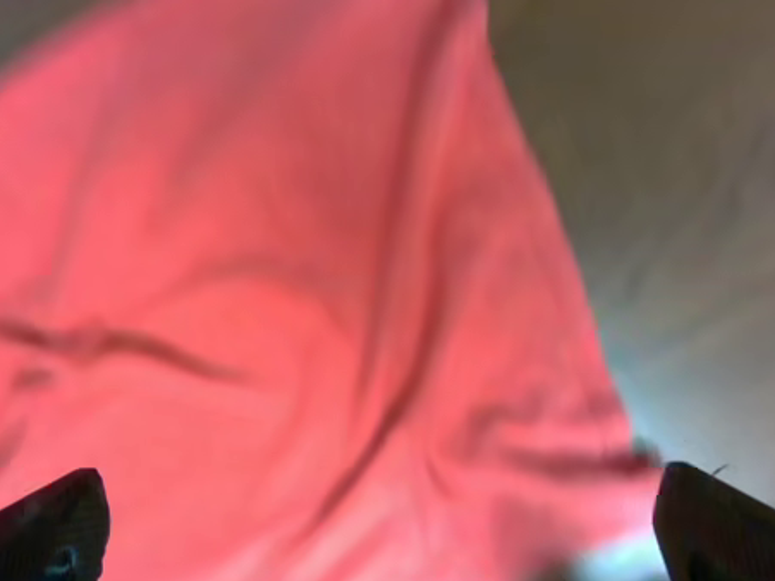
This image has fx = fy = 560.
How far to the side of the end effector does the red cloth seen at (203, 269) lie?
(a) left by 12 cm
(b) right by 12 cm
(a)
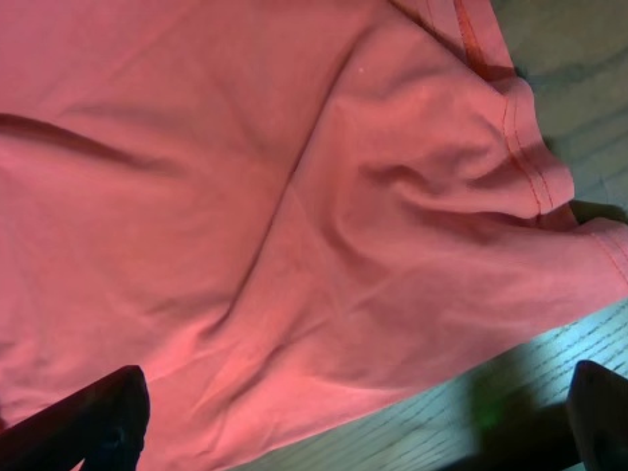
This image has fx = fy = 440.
How far to the side of the end effector does the cloth seen at (252, 185) lie?
(a) right by 6 cm
(b) left by 6 cm
(b)
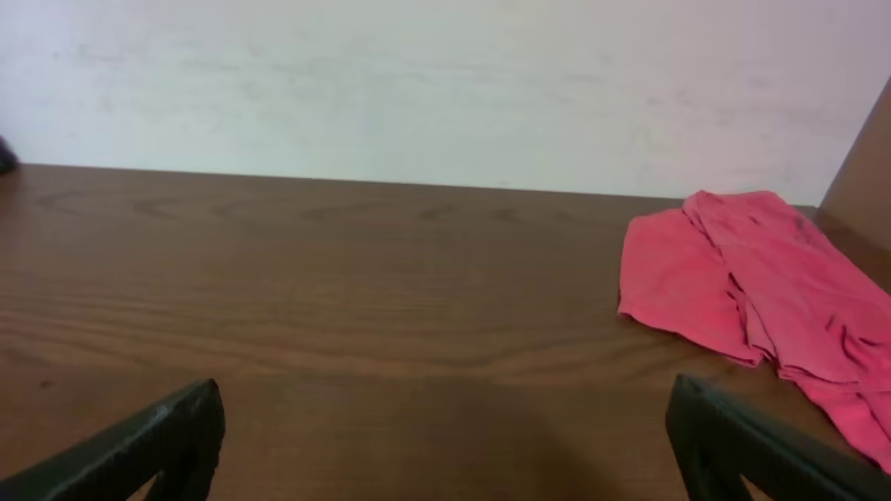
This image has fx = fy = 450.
How far to the side of the end effector does the cloth seen at (738, 279) lie?
(a) right by 29 cm
(b) left by 29 cm
(a)
